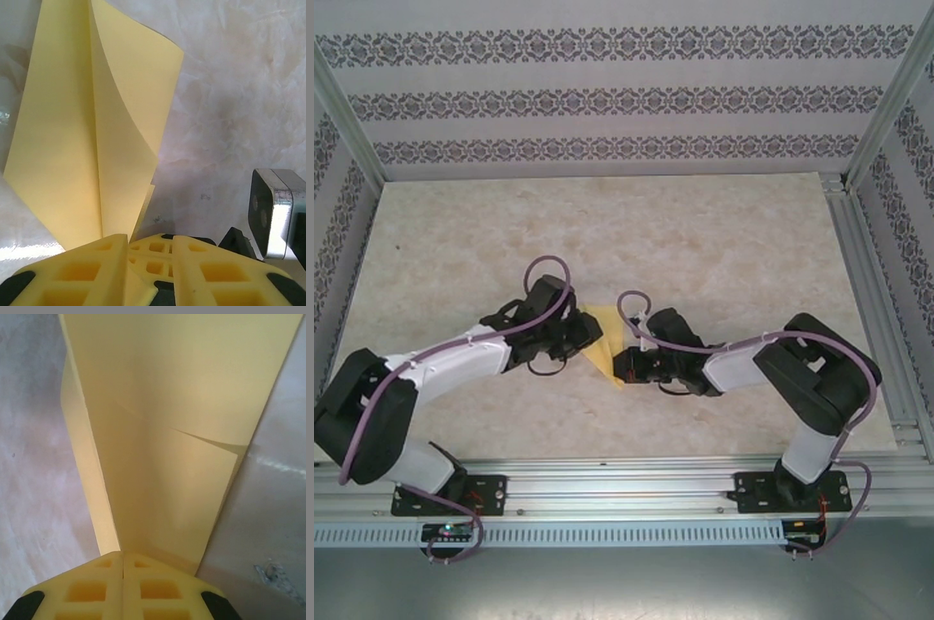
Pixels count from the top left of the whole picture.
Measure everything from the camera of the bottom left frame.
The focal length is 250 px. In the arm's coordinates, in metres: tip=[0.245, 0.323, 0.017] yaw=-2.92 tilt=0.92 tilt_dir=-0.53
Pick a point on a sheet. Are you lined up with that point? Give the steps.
Sheet: pixel (174, 409)
Where the gripper would land if lowered straight down: (136, 561)
Gap right in the picture: about 0.021 m
Gap up in the picture: about 0.056 m
Picture right, in the arm's axes = (cos(yaw), sin(yaw)) = (cos(-2.92), sin(-2.92)) = (-0.976, -0.220)
Picture up, in the arm's axes = (-sin(yaw), cos(yaw)) = (0.220, -0.976)
Move = gap right * picture right + gap up * picture up = 0.021 * (-0.976, -0.220) + 0.056 * (0.220, -0.976) = (-0.008, -0.059) m
Target = tip + move = (0.245, 0.323) + (-0.008, -0.059) = (0.237, 0.264) m
Distance to move = sqrt((-0.008)^2 + (-0.059)^2) = 0.060 m
Lined up (within 0.02 m)? 0.060 >= 0.02, so no
